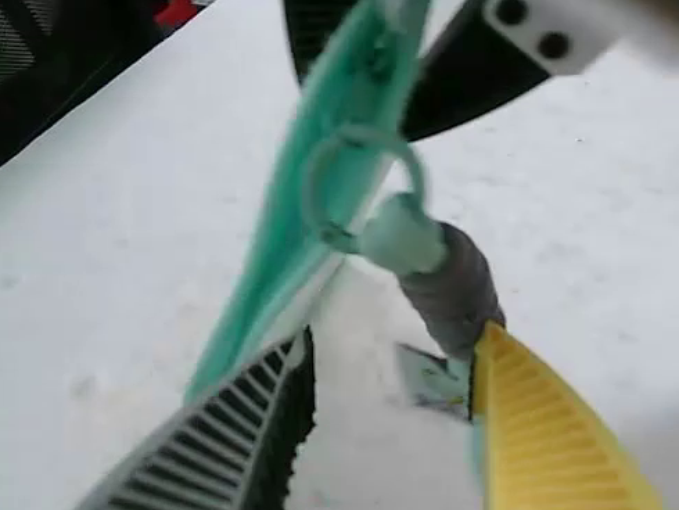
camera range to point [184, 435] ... 9.8 centimetres
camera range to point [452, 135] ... 37.3 centimetres
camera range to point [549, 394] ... 10.5 centimetres
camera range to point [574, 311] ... 28.1 centimetres
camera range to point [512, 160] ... 34.8 centimetres
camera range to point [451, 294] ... 11.0 centimetres
